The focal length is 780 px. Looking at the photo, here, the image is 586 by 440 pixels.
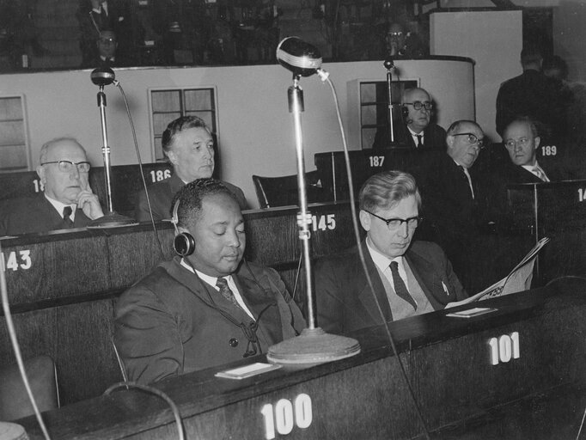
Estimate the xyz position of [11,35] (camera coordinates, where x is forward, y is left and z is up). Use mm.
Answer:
(9633, 3486, 2283)

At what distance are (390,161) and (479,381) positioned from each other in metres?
3.76

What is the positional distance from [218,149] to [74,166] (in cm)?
523

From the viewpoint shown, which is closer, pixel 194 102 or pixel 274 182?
pixel 274 182

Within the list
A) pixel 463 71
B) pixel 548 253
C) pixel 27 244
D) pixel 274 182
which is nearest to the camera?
pixel 27 244

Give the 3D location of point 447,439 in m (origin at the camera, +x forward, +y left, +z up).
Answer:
(2.03, -0.40, -0.57)

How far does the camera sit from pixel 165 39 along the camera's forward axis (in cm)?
1034

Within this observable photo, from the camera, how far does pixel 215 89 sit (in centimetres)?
930

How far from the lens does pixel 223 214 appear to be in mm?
2539

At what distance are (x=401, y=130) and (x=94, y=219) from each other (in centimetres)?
395

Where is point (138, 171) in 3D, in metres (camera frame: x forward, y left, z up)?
(6.55, 1.30, 0.41)

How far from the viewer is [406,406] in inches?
78.2

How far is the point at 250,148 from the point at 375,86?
1.91m

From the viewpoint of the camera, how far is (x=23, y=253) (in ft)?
10.9

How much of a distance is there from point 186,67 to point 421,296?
6707 mm

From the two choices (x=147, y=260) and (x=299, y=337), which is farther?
(x=147, y=260)

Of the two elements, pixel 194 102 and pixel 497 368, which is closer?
pixel 497 368

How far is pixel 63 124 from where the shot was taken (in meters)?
8.67

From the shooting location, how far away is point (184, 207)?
2570 millimetres

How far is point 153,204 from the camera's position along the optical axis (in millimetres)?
4086

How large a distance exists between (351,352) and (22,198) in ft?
9.45

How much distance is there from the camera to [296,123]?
1749mm

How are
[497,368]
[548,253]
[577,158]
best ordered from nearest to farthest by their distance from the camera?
[497,368], [548,253], [577,158]
